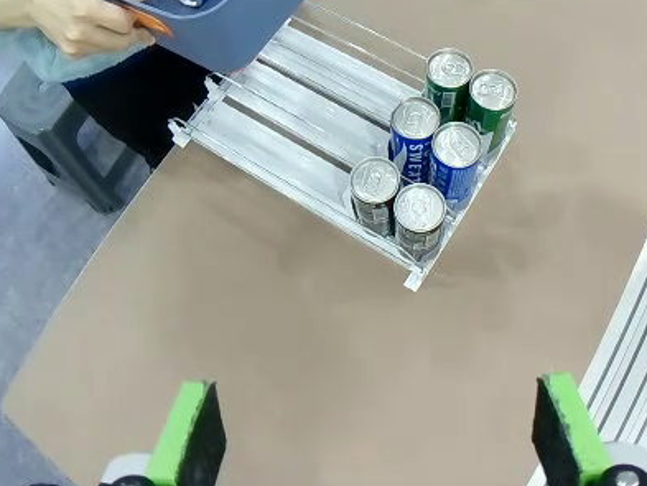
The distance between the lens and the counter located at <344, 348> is 673 millimetres.
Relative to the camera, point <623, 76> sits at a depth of 735 millimetres.
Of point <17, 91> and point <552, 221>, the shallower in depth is point <552, 221>.
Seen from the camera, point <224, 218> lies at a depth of 740 millimetres.
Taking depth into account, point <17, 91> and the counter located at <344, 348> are 1300 millimetres apart.
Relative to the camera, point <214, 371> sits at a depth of 683 millimetres.
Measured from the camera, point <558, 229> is 682 millimetres away.
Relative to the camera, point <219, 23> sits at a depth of 483 millimetres.
